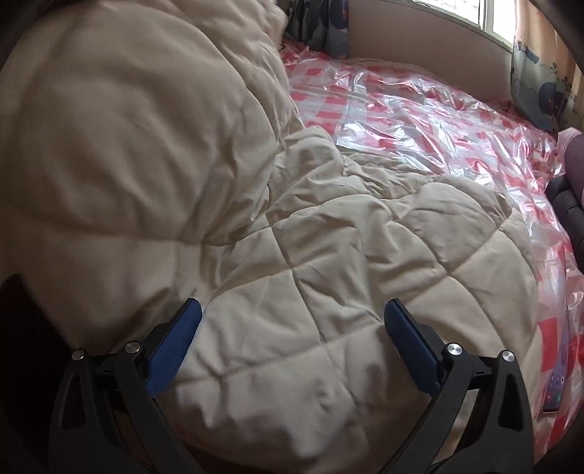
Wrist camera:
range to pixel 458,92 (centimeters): 57
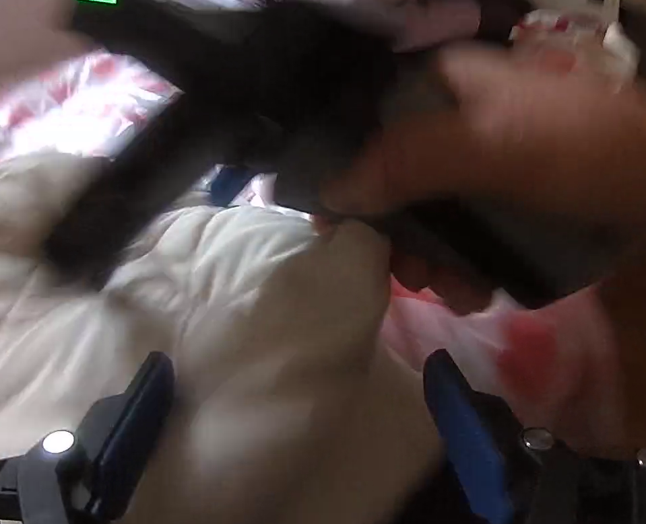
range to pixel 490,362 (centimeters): 24
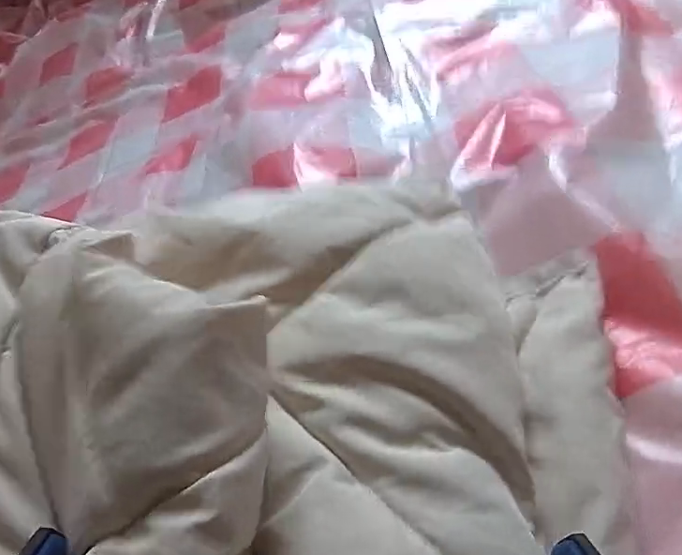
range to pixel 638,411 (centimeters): 14
